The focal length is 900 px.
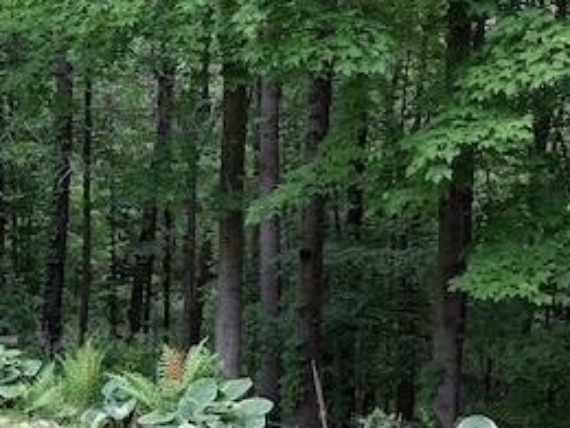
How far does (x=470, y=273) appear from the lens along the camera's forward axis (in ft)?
20.0

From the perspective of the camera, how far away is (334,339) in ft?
38.0

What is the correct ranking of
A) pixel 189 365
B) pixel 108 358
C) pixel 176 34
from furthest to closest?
pixel 108 358
pixel 176 34
pixel 189 365

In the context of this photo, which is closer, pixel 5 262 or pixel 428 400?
pixel 428 400

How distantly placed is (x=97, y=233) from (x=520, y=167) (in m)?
10.9

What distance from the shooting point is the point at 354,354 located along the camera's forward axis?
11.7 m

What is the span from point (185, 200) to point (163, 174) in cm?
36

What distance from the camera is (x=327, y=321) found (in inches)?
441

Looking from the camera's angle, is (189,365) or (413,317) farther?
(413,317)

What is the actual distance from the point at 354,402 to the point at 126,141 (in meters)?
4.61

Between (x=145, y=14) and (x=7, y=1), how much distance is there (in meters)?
0.96

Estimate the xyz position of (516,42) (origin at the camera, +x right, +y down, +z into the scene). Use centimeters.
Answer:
(131, -98, 571)

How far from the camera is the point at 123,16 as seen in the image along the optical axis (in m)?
6.14

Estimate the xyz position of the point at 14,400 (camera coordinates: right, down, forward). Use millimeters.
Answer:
(-1744, 1206, 5604)

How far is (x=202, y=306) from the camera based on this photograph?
49.4ft

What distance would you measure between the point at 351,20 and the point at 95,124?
259 inches

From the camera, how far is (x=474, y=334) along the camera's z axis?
32.8 ft

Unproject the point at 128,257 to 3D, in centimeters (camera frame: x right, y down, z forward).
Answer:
(-301, 84, 1721)

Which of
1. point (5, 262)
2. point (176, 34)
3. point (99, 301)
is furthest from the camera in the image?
point (99, 301)

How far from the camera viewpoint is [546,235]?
6.24 meters

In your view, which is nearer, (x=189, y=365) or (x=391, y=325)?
(x=189, y=365)

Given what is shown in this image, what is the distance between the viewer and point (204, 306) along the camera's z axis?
14393 millimetres

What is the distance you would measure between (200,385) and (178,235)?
11536 mm
